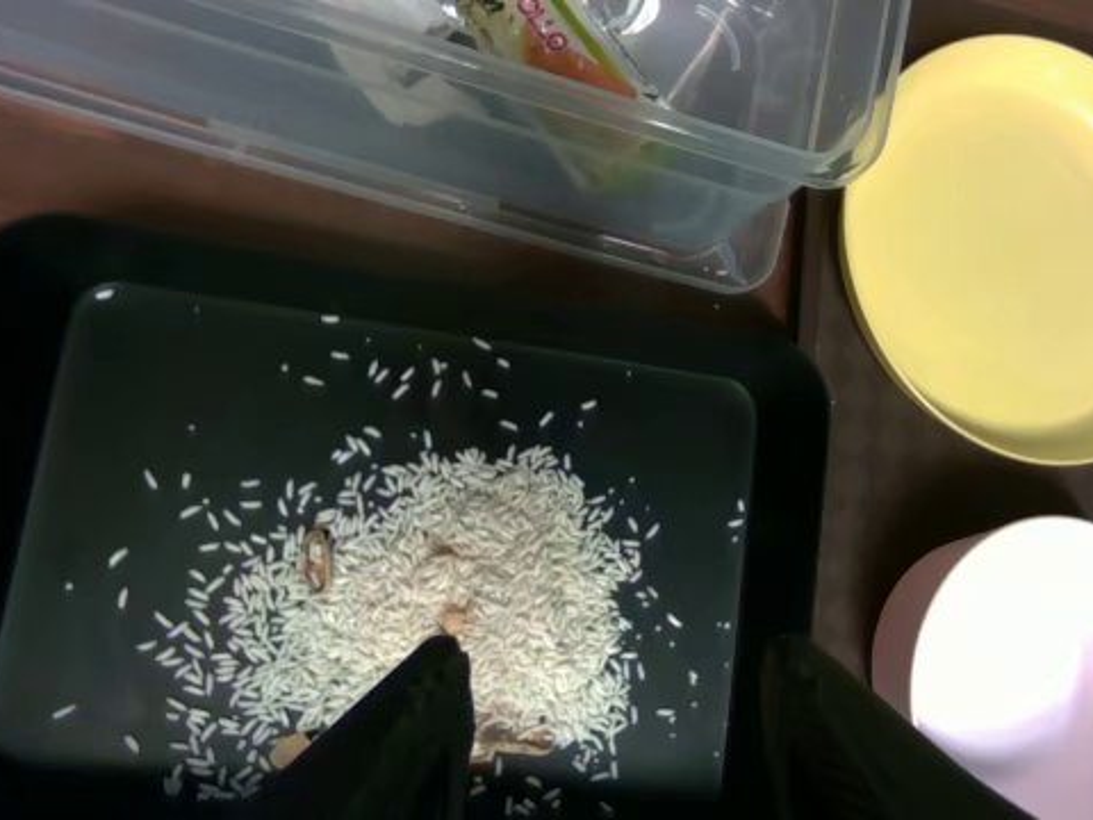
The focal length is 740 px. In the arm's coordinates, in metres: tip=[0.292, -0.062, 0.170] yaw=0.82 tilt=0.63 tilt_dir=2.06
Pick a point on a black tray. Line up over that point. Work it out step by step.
Black tray: pixel (80, 379)
Going straight down, the gripper lands at: (492, 568)
Gap right in the image ≈ -0.139 m
Gap up in the image ≈ 0.062 m
Image right, in the arm's axes = (cos(yaw), sin(yaw)) = (cos(0.82), sin(0.82)) = (0.682, 0.731)
Image up, in the arm's axes = (-sin(yaw), cos(yaw)) = (-0.731, 0.682)
Move = gap right · image right + gap up · image up = -0.139 · (0.682, 0.731) + 0.062 · (-0.731, 0.682) = (-0.140, -0.059) m
Goal = tip + move = (0.292, -0.062) + (-0.140, -0.059) = (0.152, -0.121) m
Distance to move = √((-0.140)² + (-0.059)²) = 0.152 m
Lined up before moving (within 0.02 m)? 0.152 ≥ 0.02, so no
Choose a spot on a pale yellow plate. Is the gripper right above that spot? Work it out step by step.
Pale yellow plate: pixel (1037, 272)
Going straight down, the gripper lands at: (492, 568)
Gap right in the image ≈ 0.235 m
Gap up in the image ≈ 0.128 m
Image right, in the arm's axes = (cos(yaw), sin(yaw)) = (cos(0.82), sin(0.82)) = (0.682, 0.731)
Image up, in the arm's axes = (-sin(yaw), cos(yaw)) = (-0.731, 0.682)
Move = gap right · image right + gap up · image up = 0.235 · (0.682, 0.731) + 0.128 · (-0.731, 0.682) = (0.067, 0.259) m
Goal = tip + move = (0.292, -0.062) + (0.067, 0.259) = (0.359, 0.197) m
Distance to move = √(0.067² + 0.259²) = 0.268 m
Lined up (within 0.02 m)? 0.268 ≥ 0.02, so no
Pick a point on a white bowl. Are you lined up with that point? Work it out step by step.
White bowl: pixel (1037, 661)
Going straight down, the gripper lands at: (492, 568)
Gap right in the image ≈ 0.223 m
Gap up in the image ≈ -0.040 m
Image right, in the arm's axes = (cos(yaw), sin(yaw)) = (cos(0.82), sin(0.82)) = (0.682, 0.731)
Image up, in the arm's axes = (-sin(yaw), cos(yaw)) = (-0.731, 0.682)
Move = gap right · image right + gap up · image up = 0.223 · (0.682, 0.731) + (-0.040) · (-0.731, 0.682) = (0.181, 0.136) m
Goal = tip + move = (0.292, -0.062) + (0.181, 0.136) = (0.473, 0.074) m
Distance to move = √(0.181² + 0.136²) = 0.226 m
Lined up (within 0.02 m)? 0.226 ≥ 0.02, so no
